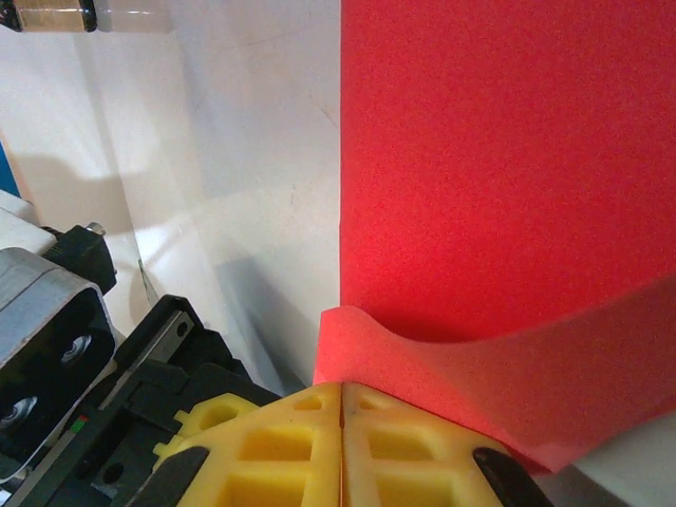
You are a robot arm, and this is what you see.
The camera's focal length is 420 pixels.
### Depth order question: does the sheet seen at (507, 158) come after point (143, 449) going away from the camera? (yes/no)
No

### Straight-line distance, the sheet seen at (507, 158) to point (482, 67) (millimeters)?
About 13 mm

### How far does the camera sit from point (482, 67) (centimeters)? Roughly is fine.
About 6 cm

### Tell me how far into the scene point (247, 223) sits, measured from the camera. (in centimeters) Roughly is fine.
About 17 cm

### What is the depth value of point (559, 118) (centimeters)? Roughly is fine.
About 5 cm

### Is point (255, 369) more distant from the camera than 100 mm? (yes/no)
Yes

